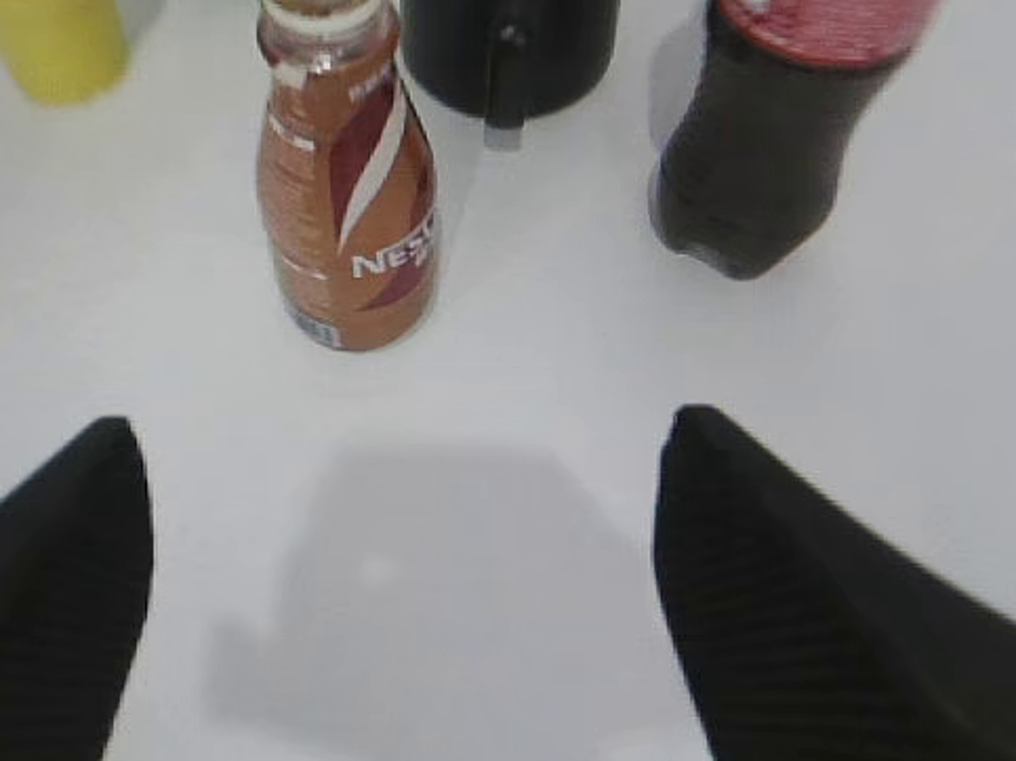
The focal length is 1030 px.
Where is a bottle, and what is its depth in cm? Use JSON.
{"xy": [343, 158], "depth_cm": 27.6}
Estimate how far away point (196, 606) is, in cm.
30.3
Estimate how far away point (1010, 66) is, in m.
0.418
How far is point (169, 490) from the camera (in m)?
0.324
